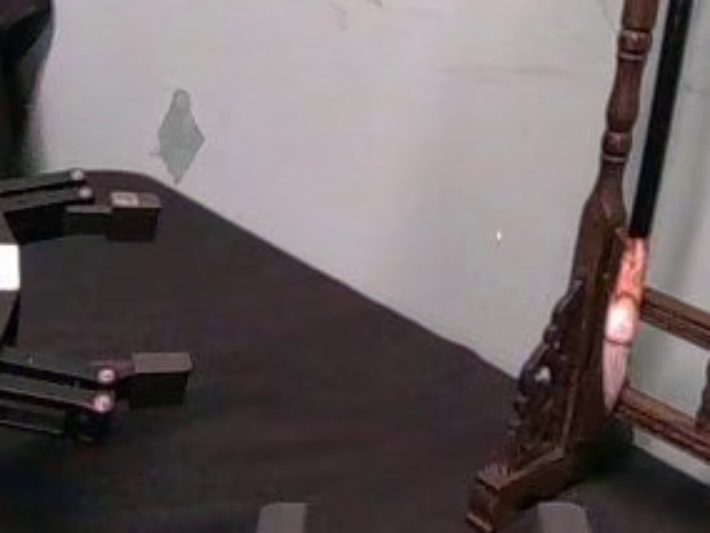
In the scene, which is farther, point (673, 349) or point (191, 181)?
point (191, 181)

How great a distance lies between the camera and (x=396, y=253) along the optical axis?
1.975ft

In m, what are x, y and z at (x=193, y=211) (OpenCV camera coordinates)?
(-0.122, -0.042, 0.750)

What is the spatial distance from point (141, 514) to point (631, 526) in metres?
0.208

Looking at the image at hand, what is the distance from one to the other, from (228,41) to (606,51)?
1.067 ft

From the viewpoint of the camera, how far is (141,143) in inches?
32.91

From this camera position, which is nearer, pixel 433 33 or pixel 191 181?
pixel 433 33

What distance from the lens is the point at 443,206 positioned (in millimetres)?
561

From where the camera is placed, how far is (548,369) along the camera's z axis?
0.411 m

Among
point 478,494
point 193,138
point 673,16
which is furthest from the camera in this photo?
point 193,138

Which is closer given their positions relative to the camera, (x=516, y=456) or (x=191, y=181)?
(x=516, y=456)

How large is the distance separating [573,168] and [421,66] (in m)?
0.117

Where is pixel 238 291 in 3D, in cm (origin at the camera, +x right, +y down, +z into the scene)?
(-7.3, 1.5, 62.3)

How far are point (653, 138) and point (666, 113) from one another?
0.010m

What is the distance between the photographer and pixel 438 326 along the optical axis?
581 mm

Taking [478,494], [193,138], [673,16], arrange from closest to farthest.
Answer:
1. [673,16]
2. [478,494]
3. [193,138]

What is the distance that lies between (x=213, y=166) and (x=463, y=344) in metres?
0.278

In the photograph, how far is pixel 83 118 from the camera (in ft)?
3.002

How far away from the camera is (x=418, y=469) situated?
0.455 m

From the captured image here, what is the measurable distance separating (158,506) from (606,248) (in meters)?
0.215

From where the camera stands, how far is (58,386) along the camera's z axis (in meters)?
0.295

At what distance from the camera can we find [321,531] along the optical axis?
413mm

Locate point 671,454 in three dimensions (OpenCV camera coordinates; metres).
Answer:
(0.150, 0.089, 0.466)
